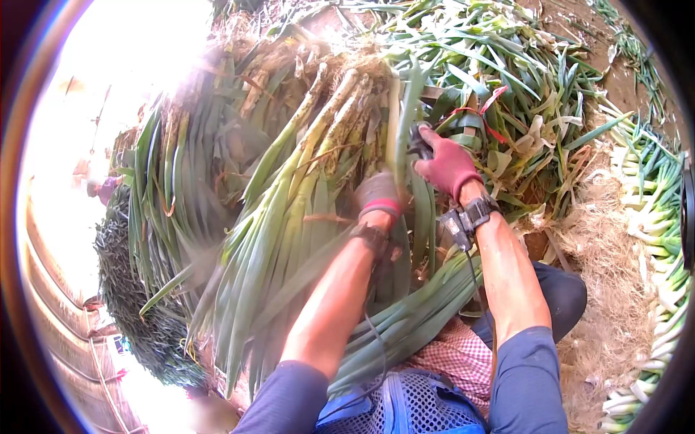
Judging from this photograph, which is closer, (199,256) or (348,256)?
(348,256)

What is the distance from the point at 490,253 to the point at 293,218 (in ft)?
1.006

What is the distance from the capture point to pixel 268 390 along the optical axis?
0.574ft

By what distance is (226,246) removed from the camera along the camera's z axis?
34.2 cm

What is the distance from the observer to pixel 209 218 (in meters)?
0.397

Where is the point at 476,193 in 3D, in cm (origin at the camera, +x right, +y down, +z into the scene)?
(16.2, -3.8, 28.5)

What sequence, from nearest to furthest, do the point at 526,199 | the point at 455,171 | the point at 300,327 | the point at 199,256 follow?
1. the point at 300,327
2. the point at 455,171
3. the point at 199,256
4. the point at 526,199

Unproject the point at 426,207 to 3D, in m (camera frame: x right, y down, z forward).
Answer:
(0.134, -0.026, 0.453)

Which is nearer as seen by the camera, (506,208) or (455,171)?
(455,171)

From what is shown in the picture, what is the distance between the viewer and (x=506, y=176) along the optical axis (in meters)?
0.597

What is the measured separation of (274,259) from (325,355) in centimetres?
18.7

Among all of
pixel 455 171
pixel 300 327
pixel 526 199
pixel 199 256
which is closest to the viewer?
pixel 300 327

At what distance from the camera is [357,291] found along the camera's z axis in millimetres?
291

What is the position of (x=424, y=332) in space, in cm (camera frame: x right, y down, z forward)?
(12.4, 22.5, 38.9)

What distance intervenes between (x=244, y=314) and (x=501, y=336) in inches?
15.66

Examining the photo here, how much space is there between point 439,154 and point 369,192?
0.134m

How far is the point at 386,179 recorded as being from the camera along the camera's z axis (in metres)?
0.381

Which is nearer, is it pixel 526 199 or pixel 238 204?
pixel 238 204

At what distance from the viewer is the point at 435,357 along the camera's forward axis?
1.177ft

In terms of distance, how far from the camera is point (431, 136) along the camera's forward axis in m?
0.346

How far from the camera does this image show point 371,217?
1.124ft

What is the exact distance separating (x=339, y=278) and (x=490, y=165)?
0.524 m

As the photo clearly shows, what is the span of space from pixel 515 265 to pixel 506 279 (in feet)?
0.068
